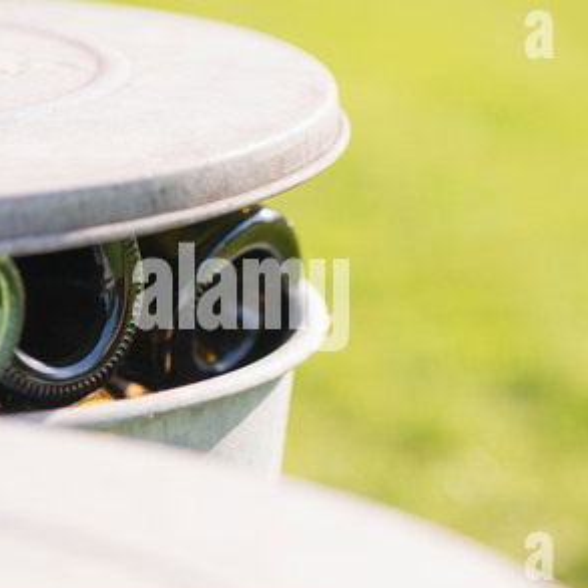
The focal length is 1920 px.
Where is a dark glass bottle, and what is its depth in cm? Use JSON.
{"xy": [191, 291], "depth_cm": 77.7}
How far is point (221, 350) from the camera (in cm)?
84.7
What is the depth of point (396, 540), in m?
0.519
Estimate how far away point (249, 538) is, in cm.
51.2
